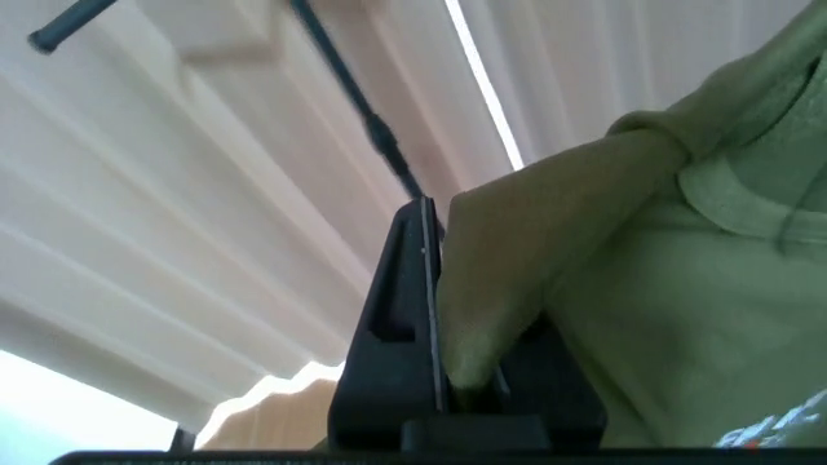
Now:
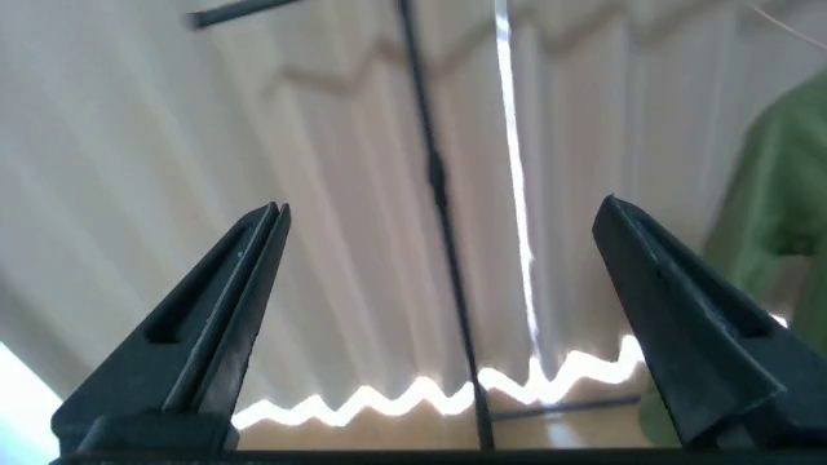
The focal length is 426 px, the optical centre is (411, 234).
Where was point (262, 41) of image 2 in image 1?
[148, 30]
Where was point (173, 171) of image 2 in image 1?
[129, 190]
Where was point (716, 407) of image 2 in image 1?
on the gripper
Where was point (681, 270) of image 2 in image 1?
on the gripper
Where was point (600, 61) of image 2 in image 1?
out of view
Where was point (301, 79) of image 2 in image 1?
[209, 60]
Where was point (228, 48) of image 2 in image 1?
[118, 48]
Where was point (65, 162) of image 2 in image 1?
[26, 208]
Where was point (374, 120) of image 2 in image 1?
[309, 81]
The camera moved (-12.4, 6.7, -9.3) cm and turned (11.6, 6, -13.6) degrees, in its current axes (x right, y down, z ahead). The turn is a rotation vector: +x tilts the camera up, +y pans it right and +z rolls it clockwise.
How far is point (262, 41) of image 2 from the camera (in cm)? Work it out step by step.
Match in image 1: (148, 30)
Lens distortion: small
Corrected for the turn = (148, 30) rotated by (-11.6, -6, 13.6) degrees = (155, 60)
Parallax in x = 155 - 262 = -107 px
Pixels from centre = 155 - 411 = -256 px
Depth = (focal length × move right - pixels from centre × move ahead) / parallax = (426 × (-12.4) - (-256) × (-9.3)) / (-107) = (-5282.4 - 2380.8) / (-107) = -7663.2 / (-107) = 71.6 cm
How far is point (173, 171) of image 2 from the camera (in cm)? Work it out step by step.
Match in image 1: (129, 190)
Lens distortion: small
Corrected for the turn = (129, 190) rotated by (-11.6, -6, 13.6) degrees = (75, 201)
Parallax in x = 75 - 173 = -98 px
Pixels from centre = 75 - 411 = -336 px
Depth = (focal length × move right - pixels from centre × move ahead) / parallax = (426 × (-12.4) - (-336) × (-9.3)) / (-98) = (-5282.4 - 3124.8) / (-98) = -8407.2 / (-98) = 85.8 cm
